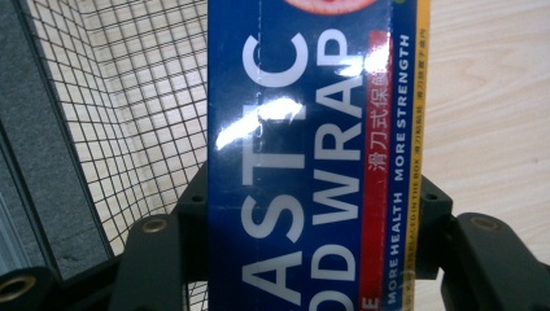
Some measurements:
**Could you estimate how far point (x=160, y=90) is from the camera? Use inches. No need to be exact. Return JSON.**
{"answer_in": 9}

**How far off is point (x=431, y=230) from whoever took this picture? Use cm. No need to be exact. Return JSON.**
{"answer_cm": 8}

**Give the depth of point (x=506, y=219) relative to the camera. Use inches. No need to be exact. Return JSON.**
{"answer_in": 11}

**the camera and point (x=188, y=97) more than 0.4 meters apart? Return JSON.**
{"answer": false}

